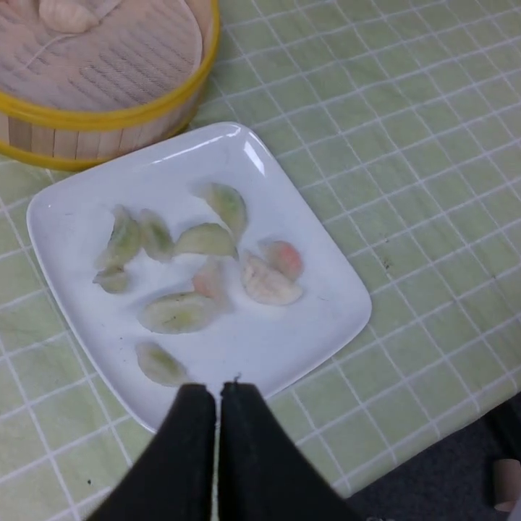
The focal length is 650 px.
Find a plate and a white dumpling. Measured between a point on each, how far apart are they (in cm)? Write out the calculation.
Plate: at (265, 344), depth ≈ 53.2 cm
White dumpling: at (271, 288), depth ≈ 53.7 cm
Gap in the image plane ≈ 4.6 cm
Depth gap = 53.7 − 53.2 = 0.5 cm
Straight-line distance = √(gap in the image plane² + depth gap²) = √(4.6² + 0.5²) = 4.6 cm
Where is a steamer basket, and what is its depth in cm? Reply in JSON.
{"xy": [66, 140], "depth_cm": 53.0}
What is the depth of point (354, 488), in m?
0.507
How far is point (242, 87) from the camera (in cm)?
65.0
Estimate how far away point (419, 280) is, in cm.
60.4
